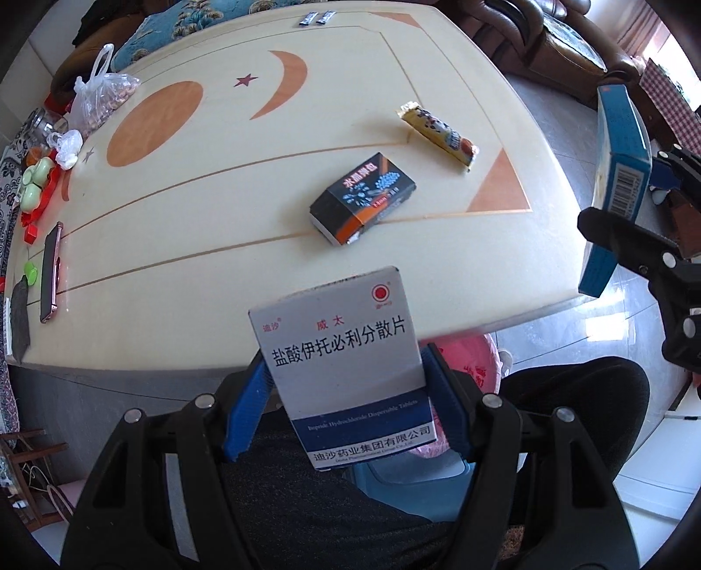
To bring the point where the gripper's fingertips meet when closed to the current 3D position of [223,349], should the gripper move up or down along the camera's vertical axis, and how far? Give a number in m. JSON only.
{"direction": "down", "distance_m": 0.030}

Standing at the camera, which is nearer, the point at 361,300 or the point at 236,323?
the point at 361,300

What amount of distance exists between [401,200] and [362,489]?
540 mm

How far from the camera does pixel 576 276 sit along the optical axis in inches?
10.14

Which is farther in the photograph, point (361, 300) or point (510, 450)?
point (361, 300)

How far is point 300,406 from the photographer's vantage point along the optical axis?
10.2 centimetres

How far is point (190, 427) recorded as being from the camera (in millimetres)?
60

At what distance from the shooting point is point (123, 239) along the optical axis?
0.835ft

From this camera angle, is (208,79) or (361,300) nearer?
(361,300)

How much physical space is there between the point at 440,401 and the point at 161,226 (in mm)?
328

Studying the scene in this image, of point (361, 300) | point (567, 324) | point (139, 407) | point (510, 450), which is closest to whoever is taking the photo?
point (510, 450)

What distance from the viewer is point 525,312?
0.817 ft

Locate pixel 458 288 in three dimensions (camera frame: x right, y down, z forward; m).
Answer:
(0.105, 0.006, 0.250)

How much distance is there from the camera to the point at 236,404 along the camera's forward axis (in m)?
0.076

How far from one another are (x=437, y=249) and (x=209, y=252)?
0.234m

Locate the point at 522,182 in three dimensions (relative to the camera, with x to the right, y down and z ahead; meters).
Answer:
(0.222, -0.129, 0.281)

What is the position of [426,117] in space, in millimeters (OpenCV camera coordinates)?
(86, -188, 258)

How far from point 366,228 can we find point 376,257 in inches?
1.17

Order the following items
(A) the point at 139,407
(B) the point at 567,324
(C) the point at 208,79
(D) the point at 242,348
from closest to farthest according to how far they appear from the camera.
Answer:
(D) the point at 242,348 < (C) the point at 208,79 < (A) the point at 139,407 < (B) the point at 567,324

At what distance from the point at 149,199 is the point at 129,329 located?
0.546 ft

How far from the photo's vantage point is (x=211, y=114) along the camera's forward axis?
29.6 centimetres

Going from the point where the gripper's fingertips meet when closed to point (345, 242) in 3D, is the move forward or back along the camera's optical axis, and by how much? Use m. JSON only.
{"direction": "forward", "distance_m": 0.106}

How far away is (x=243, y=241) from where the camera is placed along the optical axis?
10.05 inches

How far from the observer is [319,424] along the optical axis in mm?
102

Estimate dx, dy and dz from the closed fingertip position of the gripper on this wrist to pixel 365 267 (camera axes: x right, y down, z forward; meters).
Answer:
(0.014, -0.049, 0.122)

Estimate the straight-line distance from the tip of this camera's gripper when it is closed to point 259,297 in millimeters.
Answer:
144

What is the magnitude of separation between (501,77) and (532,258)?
0.373 m
